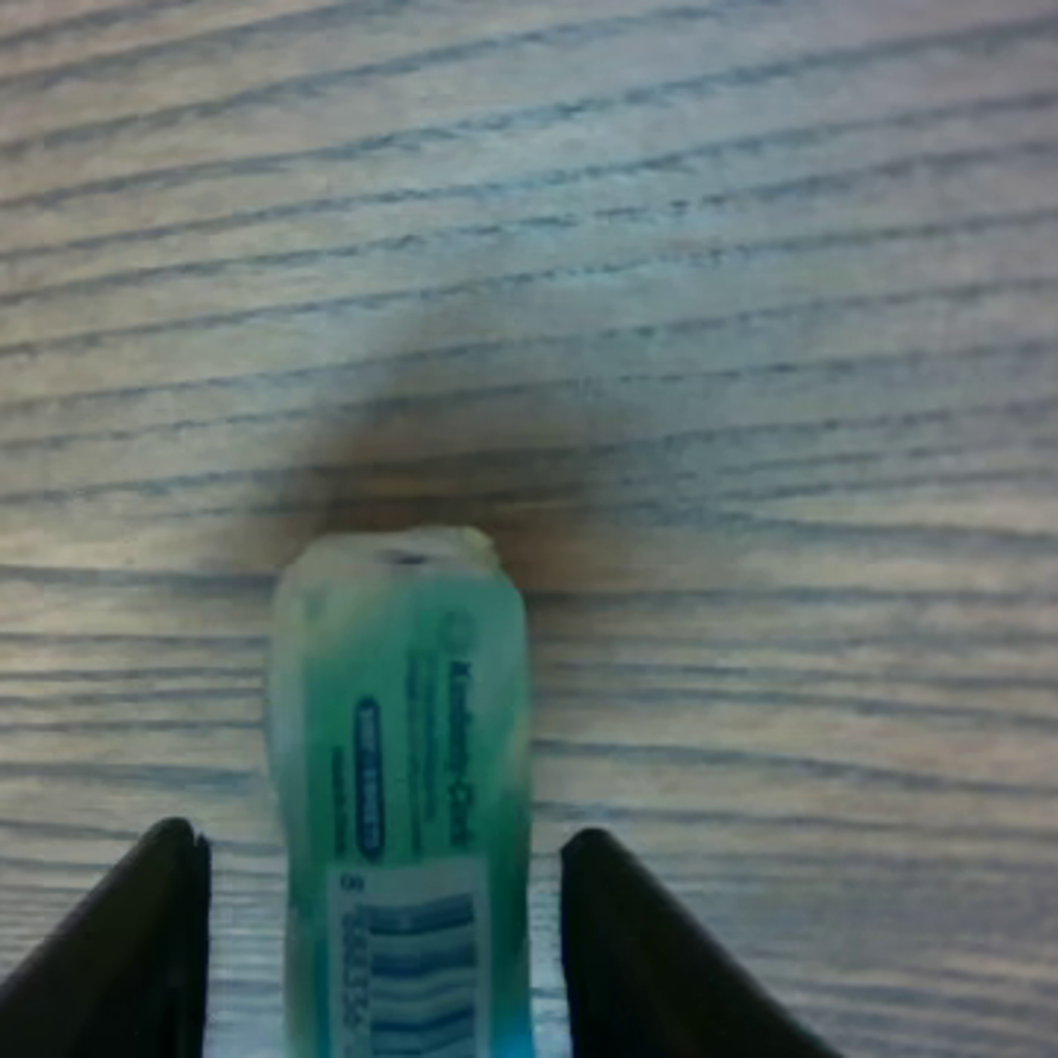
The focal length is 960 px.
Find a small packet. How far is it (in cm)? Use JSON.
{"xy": [398, 636], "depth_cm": 7.9}
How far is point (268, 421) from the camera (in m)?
0.14
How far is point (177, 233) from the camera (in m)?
0.14
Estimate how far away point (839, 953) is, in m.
0.14
